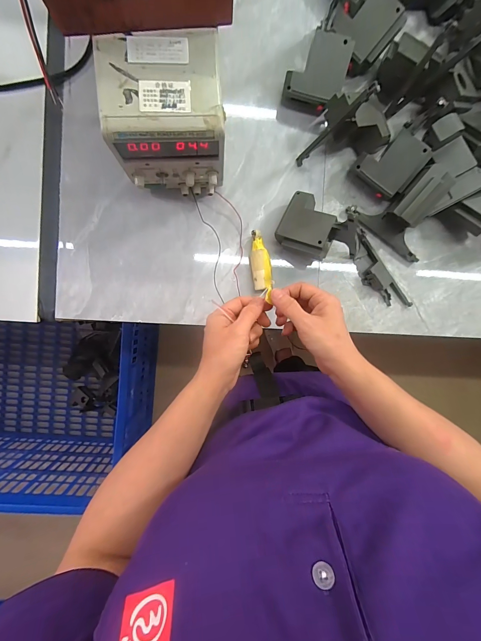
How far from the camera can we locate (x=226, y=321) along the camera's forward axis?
1.053 ft

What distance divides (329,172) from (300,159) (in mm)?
51

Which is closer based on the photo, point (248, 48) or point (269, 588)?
point (269, 588)

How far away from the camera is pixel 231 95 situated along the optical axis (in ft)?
1.495

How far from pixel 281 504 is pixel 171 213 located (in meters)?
0.407

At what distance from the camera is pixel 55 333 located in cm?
120.4

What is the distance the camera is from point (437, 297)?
47.8cm

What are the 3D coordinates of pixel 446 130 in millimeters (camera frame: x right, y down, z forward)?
(278, -256, 395)

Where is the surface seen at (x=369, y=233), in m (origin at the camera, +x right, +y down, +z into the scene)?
(0.205, -0.138, 0.465)

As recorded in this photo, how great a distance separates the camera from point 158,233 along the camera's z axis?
0.450m

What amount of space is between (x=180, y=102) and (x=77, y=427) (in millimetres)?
1287

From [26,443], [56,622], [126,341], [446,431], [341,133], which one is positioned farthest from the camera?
[26,443]

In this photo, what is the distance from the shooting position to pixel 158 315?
0.450m

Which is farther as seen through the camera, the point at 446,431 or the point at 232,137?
the point at 232,137

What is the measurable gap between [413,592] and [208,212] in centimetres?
44.8

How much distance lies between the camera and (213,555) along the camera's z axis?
0.568 feet

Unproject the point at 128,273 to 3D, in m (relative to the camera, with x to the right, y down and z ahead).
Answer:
(-0.170, -0.071, 0.447)

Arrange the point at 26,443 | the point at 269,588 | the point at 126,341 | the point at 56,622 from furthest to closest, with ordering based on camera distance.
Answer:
1. the point at 26,443
2. the point at 126,341
3. the point at 56,622
4. the point at 269,588

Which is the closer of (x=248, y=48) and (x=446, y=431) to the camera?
(x=446, y=431)

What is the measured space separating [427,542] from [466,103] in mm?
598

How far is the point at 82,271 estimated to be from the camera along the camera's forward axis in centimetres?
44.3

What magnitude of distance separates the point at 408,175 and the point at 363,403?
0.337 metres

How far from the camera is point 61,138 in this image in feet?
1.429
